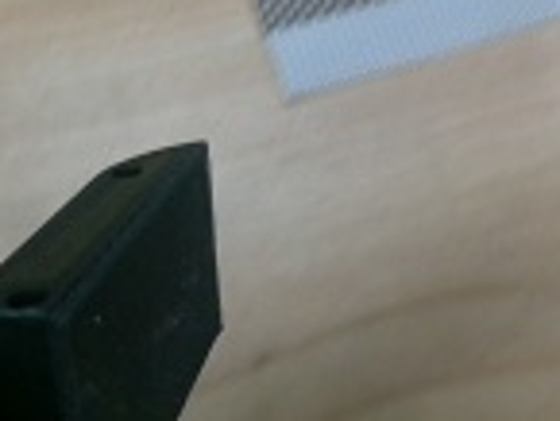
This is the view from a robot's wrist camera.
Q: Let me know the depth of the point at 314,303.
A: 0.150 m
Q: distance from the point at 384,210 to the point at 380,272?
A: 0.011 m
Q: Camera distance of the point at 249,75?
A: 0.162 m
